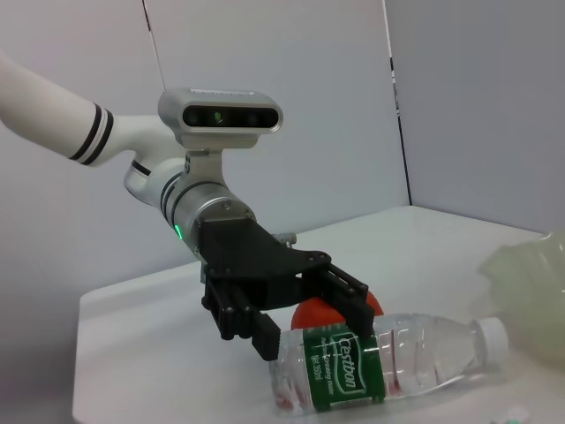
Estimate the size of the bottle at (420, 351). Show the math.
True span ≈ 18.4 cm
Endpoints: (271, 376), (506, 338)
Apparent span = √((506 − 271)² + (376 − 338)²) = 238 px
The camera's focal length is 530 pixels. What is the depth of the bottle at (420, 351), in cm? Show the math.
Depth = focal length × true span / apparent span = 530 × 18.4 / 238 = 41.0 cm
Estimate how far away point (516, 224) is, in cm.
75.2
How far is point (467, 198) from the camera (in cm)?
84.2
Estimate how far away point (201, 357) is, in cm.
53.8
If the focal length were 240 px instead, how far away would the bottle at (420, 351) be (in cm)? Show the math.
Depth = focal length × true span / apparent span = 240 × 18.4 / 238 = 18.6 cm
